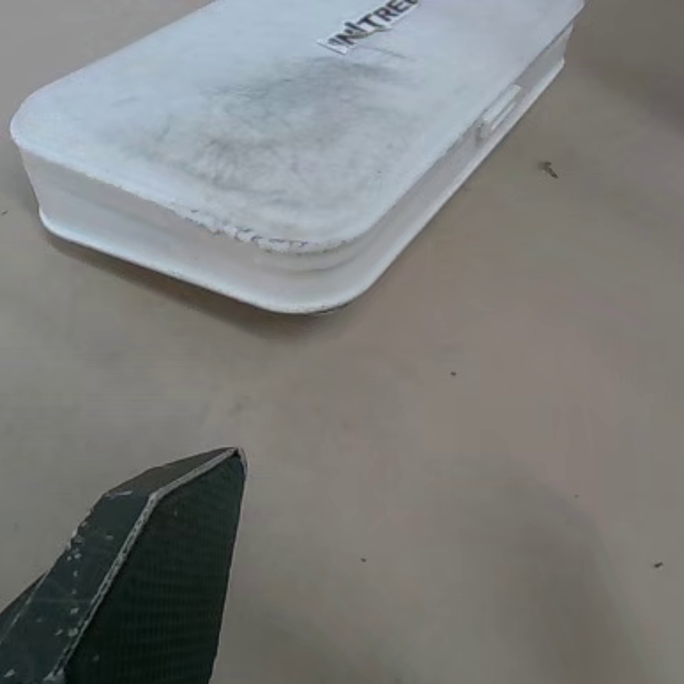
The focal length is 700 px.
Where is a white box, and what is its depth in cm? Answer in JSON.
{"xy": [303, 144], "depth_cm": 15.5}
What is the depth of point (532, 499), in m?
0.14
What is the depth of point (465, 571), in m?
0.12
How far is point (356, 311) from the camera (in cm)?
16.1
